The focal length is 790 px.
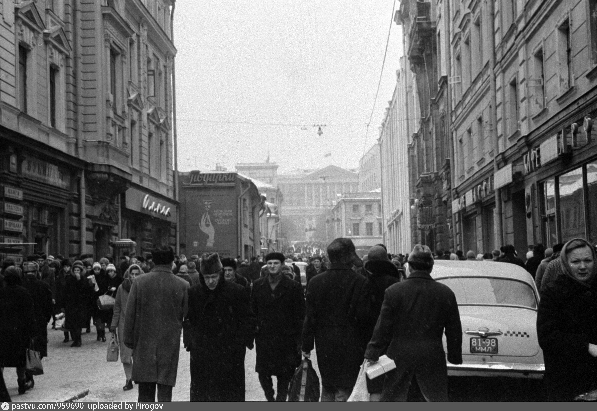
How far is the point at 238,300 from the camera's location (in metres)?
7.67

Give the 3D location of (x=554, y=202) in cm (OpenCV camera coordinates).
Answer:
(624, -8, 1934)

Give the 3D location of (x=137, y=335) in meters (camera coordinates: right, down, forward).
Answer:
(-1.51, 1.22, 7.45)

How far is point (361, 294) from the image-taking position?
23.9 feet

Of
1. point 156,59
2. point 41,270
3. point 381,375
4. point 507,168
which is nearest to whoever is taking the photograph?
point 381,375

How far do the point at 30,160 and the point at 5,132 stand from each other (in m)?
2.44

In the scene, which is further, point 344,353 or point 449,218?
point 449,218

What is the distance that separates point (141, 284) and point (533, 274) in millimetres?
10632

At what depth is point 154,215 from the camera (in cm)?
3506

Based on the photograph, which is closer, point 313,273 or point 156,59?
point 313,273

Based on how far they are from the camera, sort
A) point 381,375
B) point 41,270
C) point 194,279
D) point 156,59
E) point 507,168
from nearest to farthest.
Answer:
point 381,375 → point 194,279 → point 41,270 → point 507,168 → point 156,59

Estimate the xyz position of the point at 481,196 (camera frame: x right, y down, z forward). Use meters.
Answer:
(6.32, -0.30, 27.33)

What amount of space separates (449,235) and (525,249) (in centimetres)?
1487

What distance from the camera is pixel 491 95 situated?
24938 mm

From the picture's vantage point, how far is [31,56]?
22.0 metres

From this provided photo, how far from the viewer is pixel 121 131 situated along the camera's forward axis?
30234mm

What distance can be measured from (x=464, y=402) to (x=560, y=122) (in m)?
13.5

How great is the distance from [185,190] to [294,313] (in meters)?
40.8

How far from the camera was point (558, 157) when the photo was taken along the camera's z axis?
1781cm

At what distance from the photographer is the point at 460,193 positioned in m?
33.5

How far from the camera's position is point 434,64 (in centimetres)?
4191

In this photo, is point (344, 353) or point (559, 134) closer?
point (344, 353)

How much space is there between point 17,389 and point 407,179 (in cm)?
5036
